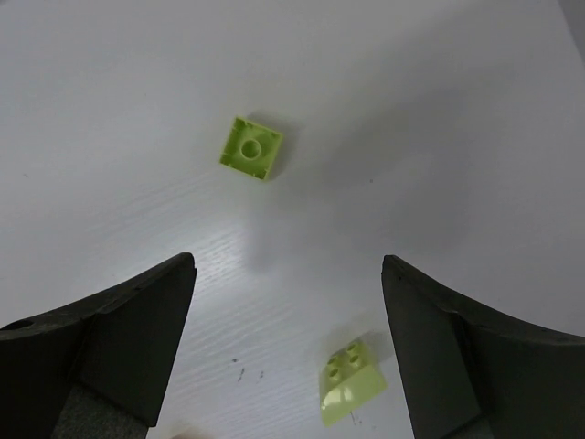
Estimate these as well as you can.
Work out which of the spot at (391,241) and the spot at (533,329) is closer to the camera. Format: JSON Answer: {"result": "spot at (533,329)"}
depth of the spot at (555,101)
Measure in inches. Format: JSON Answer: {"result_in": 9.0}
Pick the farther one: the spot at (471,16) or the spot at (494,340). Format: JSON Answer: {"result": "spot at (471,16)"}
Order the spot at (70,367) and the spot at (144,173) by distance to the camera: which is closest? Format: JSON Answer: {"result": "spot at (70,367)"}
